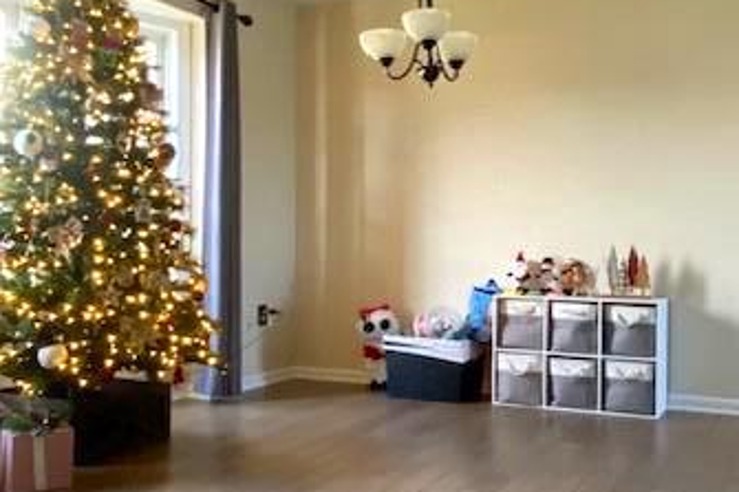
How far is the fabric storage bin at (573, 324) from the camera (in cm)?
487.5
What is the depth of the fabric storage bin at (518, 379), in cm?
499.2
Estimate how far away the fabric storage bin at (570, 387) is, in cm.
487.1
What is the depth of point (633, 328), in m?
4.754
